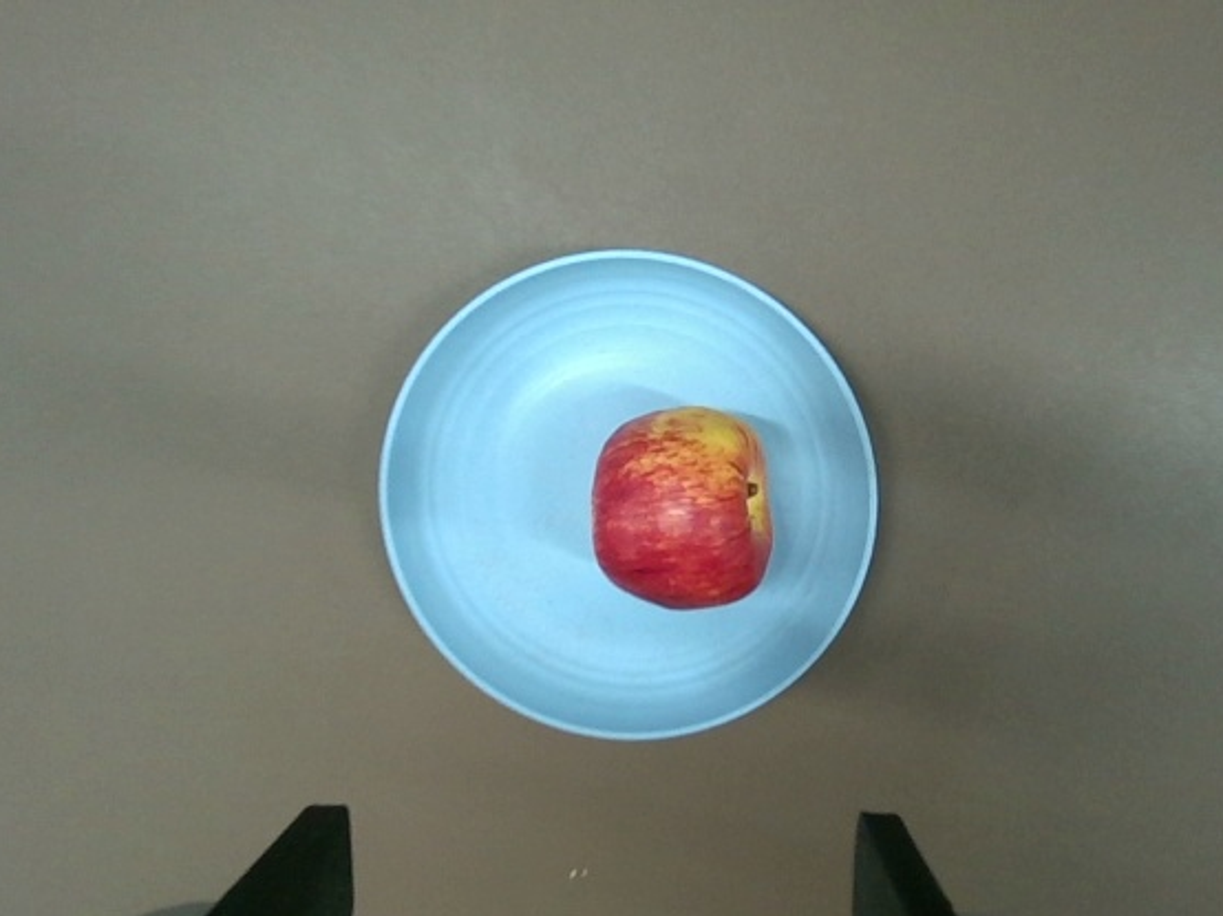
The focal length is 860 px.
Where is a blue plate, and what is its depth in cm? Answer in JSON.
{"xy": [586, 343], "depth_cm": 34.2}
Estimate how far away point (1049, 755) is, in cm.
38.2
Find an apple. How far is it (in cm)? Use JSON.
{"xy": [683, 530], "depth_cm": 28.6}
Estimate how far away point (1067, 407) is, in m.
0.344
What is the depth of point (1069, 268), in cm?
33.1
